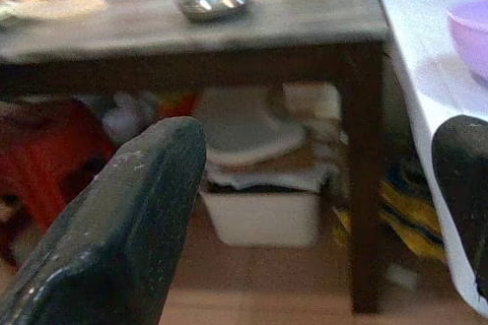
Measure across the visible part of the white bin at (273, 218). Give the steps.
True size ≈ 27.9 cm
Edge pixels: (211, 218), (318, 219)
Size in pixels = √((318 - 211)² + (219 - 218)²) = 107 px
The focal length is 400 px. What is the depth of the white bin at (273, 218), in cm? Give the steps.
Distance from the camera = focal length · true size / size in pixels = 400 · 27.9 / 107 = 104.3 cm
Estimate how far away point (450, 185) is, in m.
0.095
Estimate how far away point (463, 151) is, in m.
0.086
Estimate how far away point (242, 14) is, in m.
0.672
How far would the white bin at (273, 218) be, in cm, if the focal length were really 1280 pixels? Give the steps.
Distance from the camera = focal length · true size / size in pixels = 1280 · 27.9 / 107 = 333.8 cm
